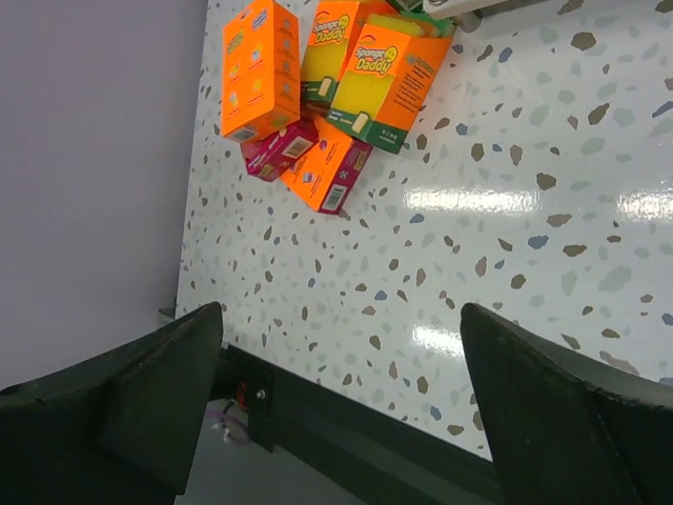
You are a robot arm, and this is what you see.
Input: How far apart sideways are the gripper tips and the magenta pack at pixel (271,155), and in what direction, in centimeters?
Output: Should be 9.2 centimeters left.
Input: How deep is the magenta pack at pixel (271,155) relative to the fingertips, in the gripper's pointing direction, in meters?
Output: Close to 0.355 meters.
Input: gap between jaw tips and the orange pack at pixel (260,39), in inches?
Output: About 17.3 inches.
